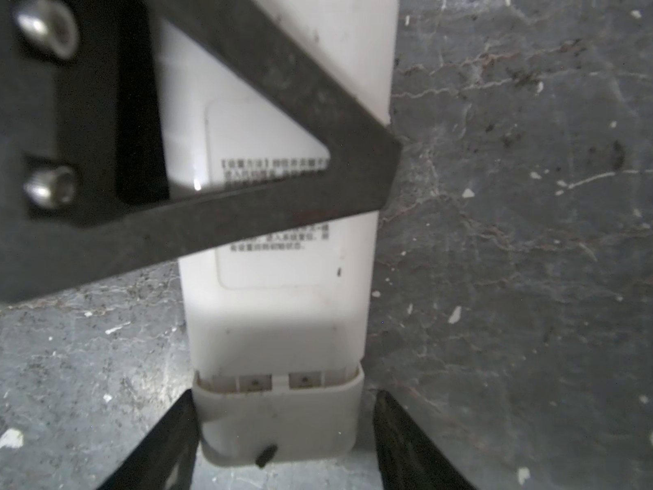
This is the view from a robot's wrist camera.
Estimate the distance from the camera to the dark grey stone floor at column 549, row 254. Report lengths in cm. A rough figure will do. -> roughly 12 centimetres
Estimate the distance from the camera to the remote control at column 278, row 297. Report lengths in cm. A rough figure will do. -> roughly 7 centimetres
Estimate the distance from the camera to the spot at pixel column 548, row 145. Report lengths in cm. A rough figure will do. -> roughly 12 centimetres
Estimate the distance from the camera to the spot at pixel column 49, row 356. Report lengths in cm. A rough figure will do. -> roughly 10 centimetres
Estimate the distance from the camera to the spot at pixel column 310, row 450. Report lengths in cm. A rough figure will do. -> roughly 9 centimetres
Estimate the distance from the camera to the spot at pixel column 338, row 408. Report lengths in cm. A rough figure will do. -> roughly 9 centimetres
